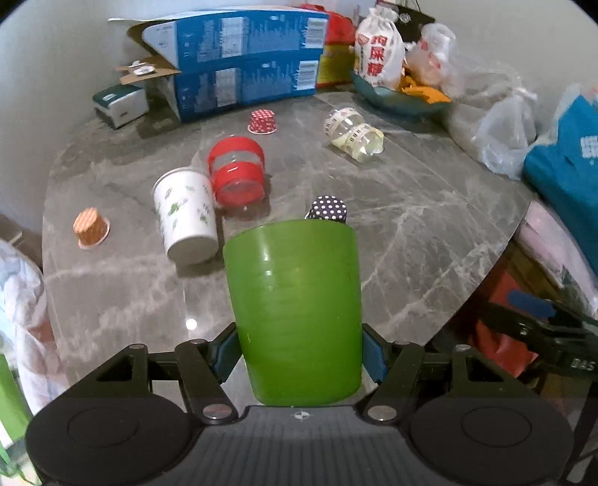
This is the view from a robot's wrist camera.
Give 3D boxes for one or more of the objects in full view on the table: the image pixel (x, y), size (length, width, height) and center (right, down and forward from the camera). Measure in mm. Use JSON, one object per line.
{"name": "white paper cup", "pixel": [183, 197], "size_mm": [78, 59, 66], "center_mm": [-110, -23, 261]}

